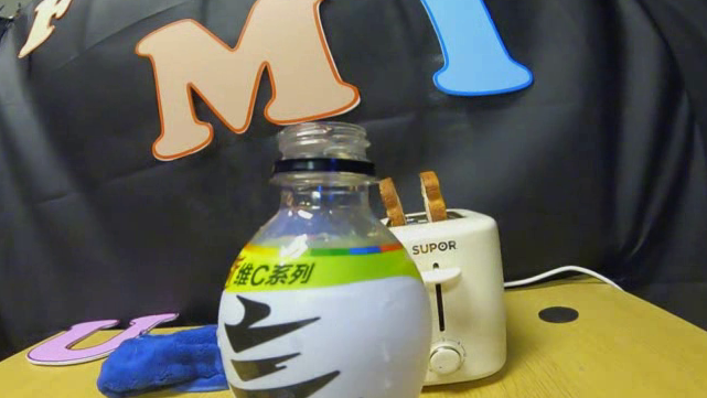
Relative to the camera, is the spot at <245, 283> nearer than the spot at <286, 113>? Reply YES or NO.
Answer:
YES.
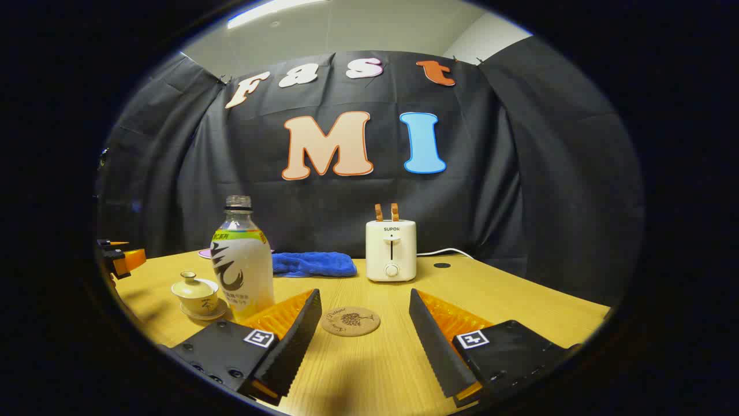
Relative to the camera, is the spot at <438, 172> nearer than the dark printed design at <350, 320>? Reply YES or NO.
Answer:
NO.
